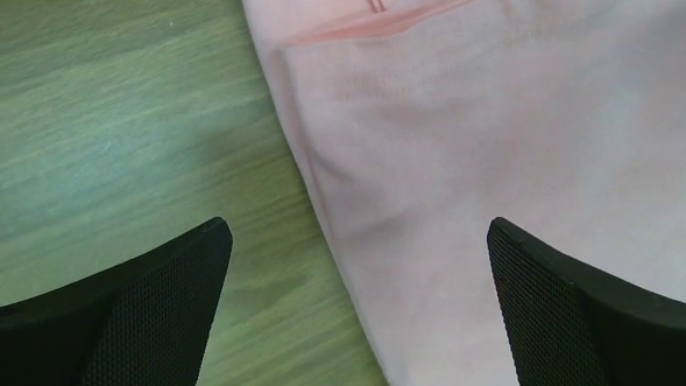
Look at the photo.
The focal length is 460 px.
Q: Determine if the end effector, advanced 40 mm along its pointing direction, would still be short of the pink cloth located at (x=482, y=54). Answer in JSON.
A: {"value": true}
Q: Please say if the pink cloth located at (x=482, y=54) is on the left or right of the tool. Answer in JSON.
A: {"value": "right"}
